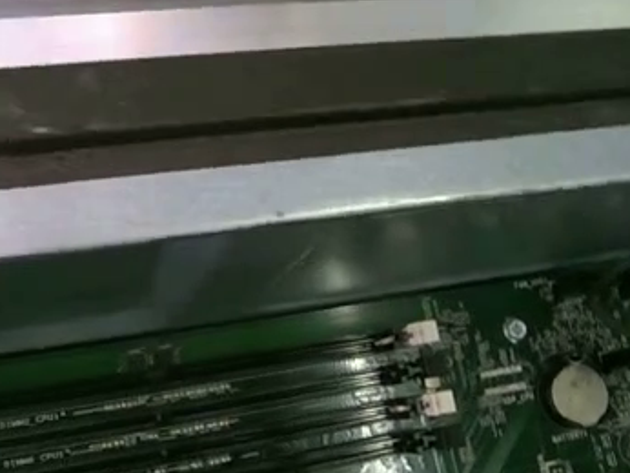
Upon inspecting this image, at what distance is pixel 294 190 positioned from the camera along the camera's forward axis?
0.073 m

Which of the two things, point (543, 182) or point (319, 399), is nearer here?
point (543, 182)

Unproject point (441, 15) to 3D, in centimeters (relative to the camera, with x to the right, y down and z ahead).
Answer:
(5.0, -8.9, 29.9)

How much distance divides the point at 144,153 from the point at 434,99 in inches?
1.23

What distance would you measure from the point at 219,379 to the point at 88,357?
0.039 m

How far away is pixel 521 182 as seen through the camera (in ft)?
0.265

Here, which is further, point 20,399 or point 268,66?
point 20,399

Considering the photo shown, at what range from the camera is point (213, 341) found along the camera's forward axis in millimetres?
214

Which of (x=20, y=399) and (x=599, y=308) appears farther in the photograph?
(x=599, y=308)

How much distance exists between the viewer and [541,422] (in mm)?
239

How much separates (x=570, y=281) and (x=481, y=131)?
0.619ft

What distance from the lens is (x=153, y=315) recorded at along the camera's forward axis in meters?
0.183

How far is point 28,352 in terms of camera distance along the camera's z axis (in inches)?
7.76

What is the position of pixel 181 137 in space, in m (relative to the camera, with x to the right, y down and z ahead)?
(-0.013, -0.010, 0.071)

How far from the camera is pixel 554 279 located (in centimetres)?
25.3

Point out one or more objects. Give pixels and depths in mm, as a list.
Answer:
- case wall (204, 215): 69 mm

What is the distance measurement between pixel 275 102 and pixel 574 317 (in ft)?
0.674

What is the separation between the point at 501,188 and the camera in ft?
0.262
